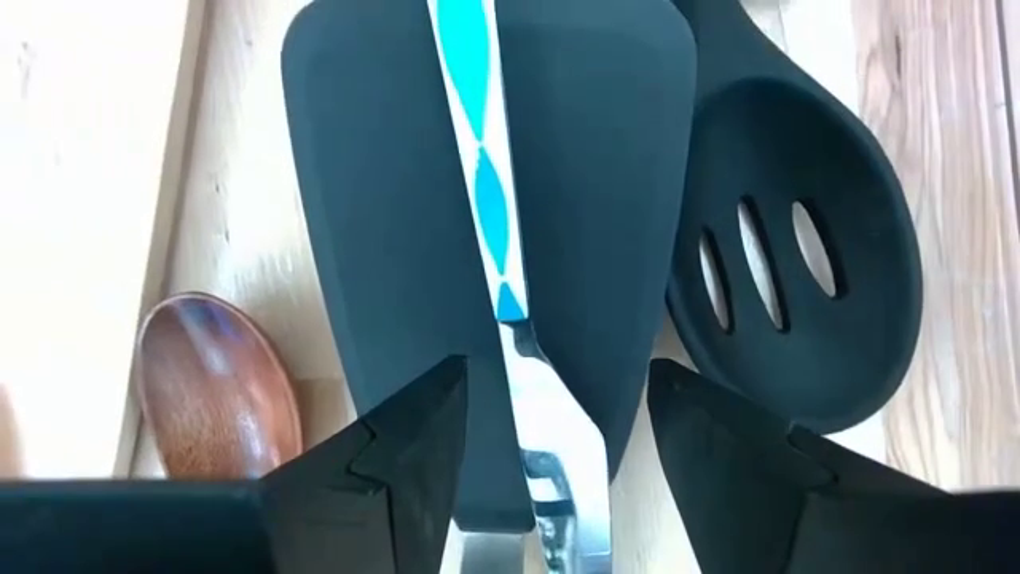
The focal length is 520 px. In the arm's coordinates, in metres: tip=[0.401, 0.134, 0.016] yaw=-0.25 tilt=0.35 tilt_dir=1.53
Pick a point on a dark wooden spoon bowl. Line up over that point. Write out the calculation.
Dark wooden spoon bowl: pixel (214, 383)
Going straight down, the gripper lands at: (561, 376)
Gap right in the image ≈ -0.083 m
Gap up in the image ≈ -0.005 m
Image right, in the arm's axes = (cos(yaw), sin(yaw)) = (cos(-0.25), sin(-0.25)) = (0.969, -0.247)
Image up, in the arm's axes = (-sin(yaw), cos(yaw)) = (0.247, 0.969)
Move = gap right · image right + gap up · image up = -0.083 · (0.969, -0.247) + (-0.005) · (0.247, 0.969) = (-0.082, 0.016) m
Goal = tip + move = (0.401, 0.134) + (-0.082, 0.016) = (0.319, 0.150) m
Distance to move = √((-0.082)² + 0.016²) = 0.084 m
Already lined up (within 0.02 m)? 0.084 ≥ 0.02, so no
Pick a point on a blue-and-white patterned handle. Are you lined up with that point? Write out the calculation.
Blue-and-white patterned handle: pixel (486, 150)
Going straight down, the gripper lands at: (561, 376)
Gap right in the image ≈ -0.013 m
Gap up in the image ≈ 0.042 m
Image right, in the arm's axes = (cos(yaw), sin(yaw)) = (cos(-0.25), sin(-0.25)) = (0.969, -0.247)
Image up, in the arm's axes = (-sin(yaw), cos(yaw)) = (0.247, 0.969)
Move = gap right · image right + gap up · image up = -0.013 · (0.969, -0.247) + 0.042 · (0.247, 0.969) = (-0.002, 0.044) m
Goal = tip + move = (0.401, 0.134) + (-0.002, 0.044) = (0.399, 0.178) m
Distance to move = √((-0.002)² + 0.044²) = 0.044 m
Lined up (within 0.02 m)? 0.044 ≥ 0.02, so no
